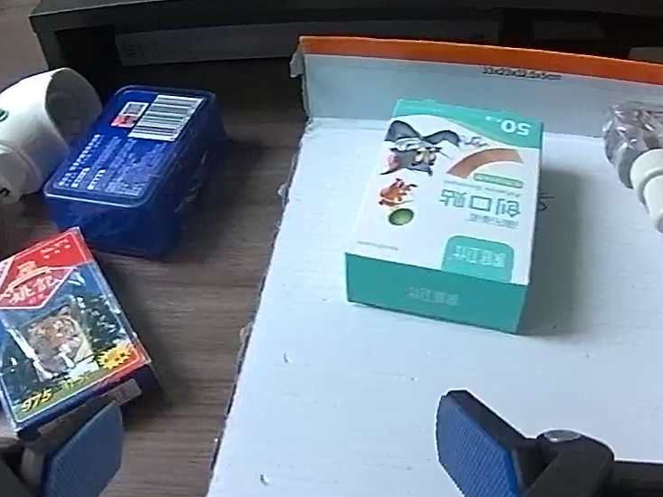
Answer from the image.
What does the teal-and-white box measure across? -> 6.9 cm
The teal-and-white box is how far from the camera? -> 26.1 cm
